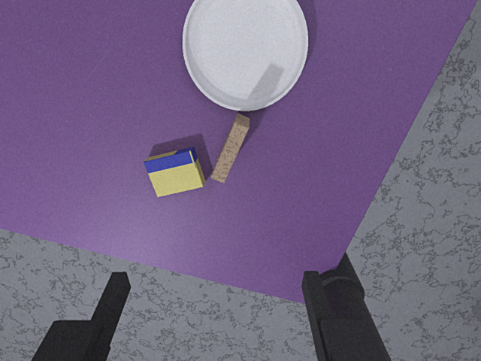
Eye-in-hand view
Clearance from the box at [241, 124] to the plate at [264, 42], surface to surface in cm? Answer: 0.6
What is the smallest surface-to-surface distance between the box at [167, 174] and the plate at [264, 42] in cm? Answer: 7.2
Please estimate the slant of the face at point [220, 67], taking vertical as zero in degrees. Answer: 90
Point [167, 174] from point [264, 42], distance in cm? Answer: 21.6
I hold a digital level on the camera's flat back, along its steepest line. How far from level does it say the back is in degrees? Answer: 23
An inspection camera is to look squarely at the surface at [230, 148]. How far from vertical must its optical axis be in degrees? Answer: 0
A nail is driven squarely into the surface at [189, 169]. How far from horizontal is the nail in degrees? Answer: 90
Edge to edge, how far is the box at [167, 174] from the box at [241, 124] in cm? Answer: 2.5
